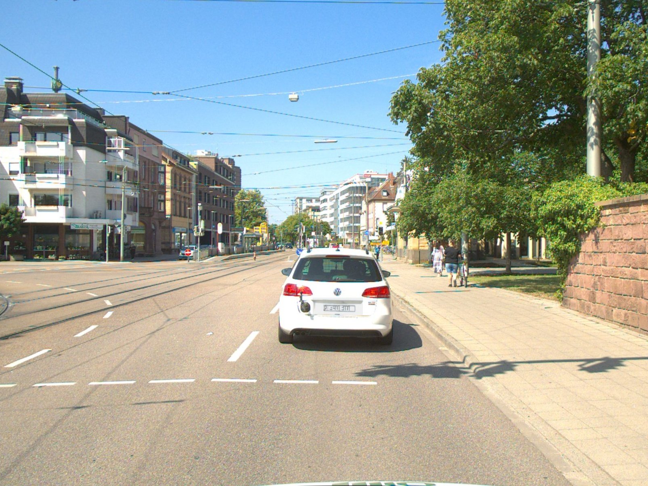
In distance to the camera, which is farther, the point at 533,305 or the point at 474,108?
the point at 474,108

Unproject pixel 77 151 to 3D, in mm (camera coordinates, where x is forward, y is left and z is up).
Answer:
(61899, 23001, 8156)

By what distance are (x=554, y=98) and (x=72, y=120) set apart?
5322cm

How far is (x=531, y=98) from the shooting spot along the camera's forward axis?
60.5 ft

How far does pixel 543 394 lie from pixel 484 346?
8.65ft

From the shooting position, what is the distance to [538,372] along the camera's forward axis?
7.61m

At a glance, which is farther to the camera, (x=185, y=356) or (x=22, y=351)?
(x=22, y=351)

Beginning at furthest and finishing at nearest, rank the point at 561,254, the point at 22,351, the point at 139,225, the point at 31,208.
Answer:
the point at 139,225, the point at 31,208, the point at 561,254, the point at 22,351

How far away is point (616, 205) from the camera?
1096 cm

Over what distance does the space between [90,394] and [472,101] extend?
13.9 meters

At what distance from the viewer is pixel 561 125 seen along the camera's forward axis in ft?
63.3

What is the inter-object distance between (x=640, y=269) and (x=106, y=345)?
8370mm

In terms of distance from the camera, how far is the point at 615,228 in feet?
36.2

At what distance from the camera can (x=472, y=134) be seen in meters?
19.7

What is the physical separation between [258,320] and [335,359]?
4418 millimetres

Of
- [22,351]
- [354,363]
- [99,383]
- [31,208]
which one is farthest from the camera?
[31,208]

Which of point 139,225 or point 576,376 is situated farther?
point 139,225

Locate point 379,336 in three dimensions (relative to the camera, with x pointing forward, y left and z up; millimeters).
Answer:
(9057, -766, -1240)

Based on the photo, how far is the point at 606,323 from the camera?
35.5ft

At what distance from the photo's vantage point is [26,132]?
2422 inches

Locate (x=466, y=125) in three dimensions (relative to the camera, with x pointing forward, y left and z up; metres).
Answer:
(19.68, -4.34, 3.39)

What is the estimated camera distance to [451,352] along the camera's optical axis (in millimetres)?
9323

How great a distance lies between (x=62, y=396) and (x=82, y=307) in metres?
10.7
